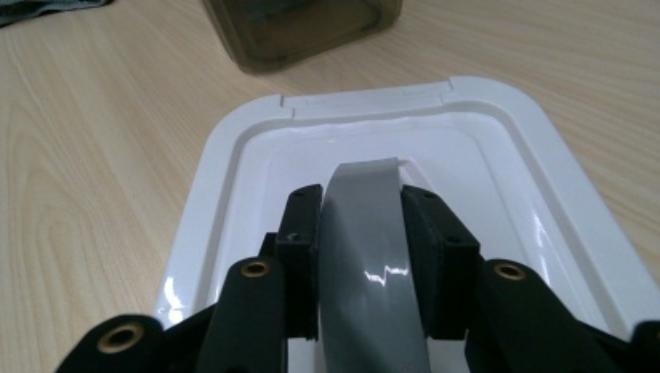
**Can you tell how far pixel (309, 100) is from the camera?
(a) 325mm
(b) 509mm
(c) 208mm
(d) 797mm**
c

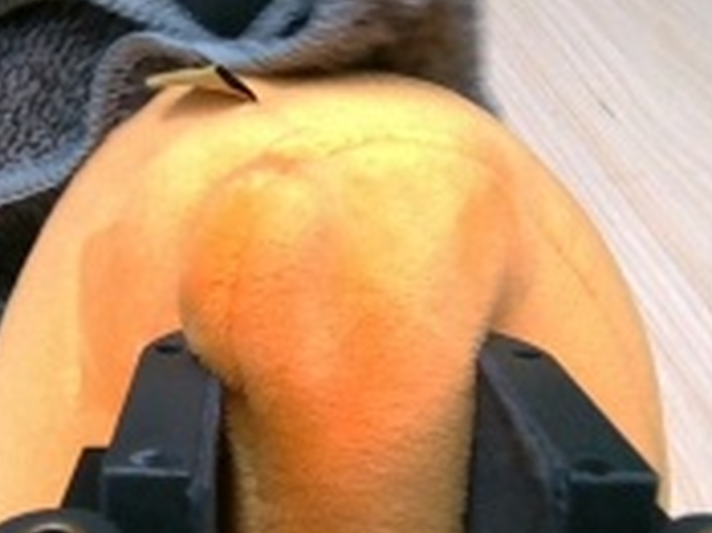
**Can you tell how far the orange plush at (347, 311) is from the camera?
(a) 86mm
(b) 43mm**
a

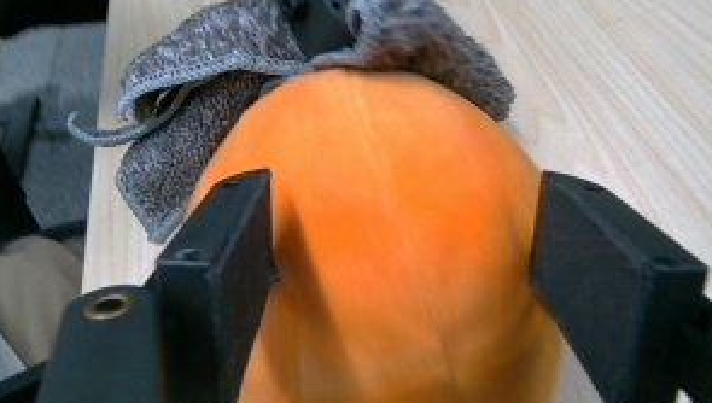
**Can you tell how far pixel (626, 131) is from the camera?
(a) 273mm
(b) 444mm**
a

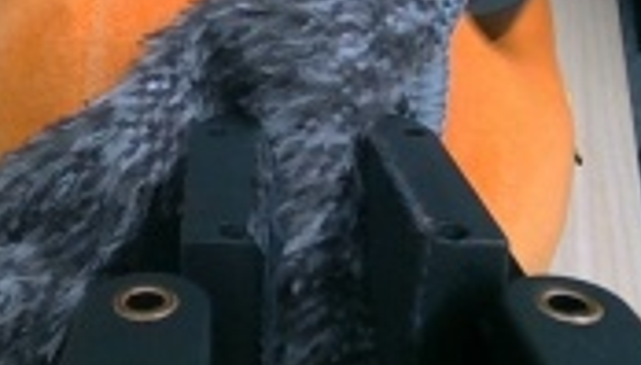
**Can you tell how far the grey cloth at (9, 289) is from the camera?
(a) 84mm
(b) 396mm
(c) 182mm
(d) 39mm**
a

